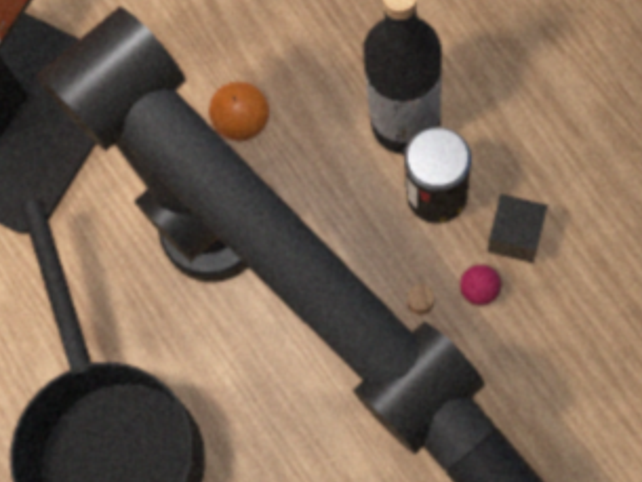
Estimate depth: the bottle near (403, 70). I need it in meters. 1.25
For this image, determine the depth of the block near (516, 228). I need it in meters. 1.36
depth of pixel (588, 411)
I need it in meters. 1.35
